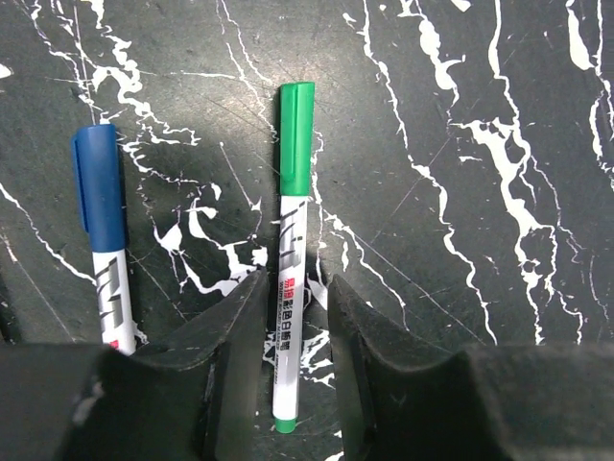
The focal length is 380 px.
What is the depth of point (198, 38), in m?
0.129
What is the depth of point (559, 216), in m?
0.183
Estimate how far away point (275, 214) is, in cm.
14.7
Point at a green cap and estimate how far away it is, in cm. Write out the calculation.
Pixel: (297, 95)
Edge pixels: (295, 195), (298, 83)
Apparent span = sqrt((298 - 295)^2 + (195 - 83)^2) = 112 px
Physical span ≈ 3.8 cm
Depth = focal length * physical span / apparent span = 380 * 3.8 / 112 = 12.9 cm
